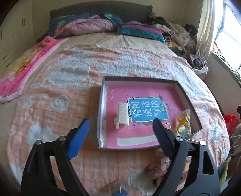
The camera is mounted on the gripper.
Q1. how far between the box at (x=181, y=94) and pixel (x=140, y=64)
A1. 24.7 centimetres

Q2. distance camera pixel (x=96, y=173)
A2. 14.5 centimetres

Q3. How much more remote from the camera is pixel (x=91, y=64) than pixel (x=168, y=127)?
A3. 17.4 centimetres

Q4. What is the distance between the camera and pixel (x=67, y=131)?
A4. 19.8 centimetres

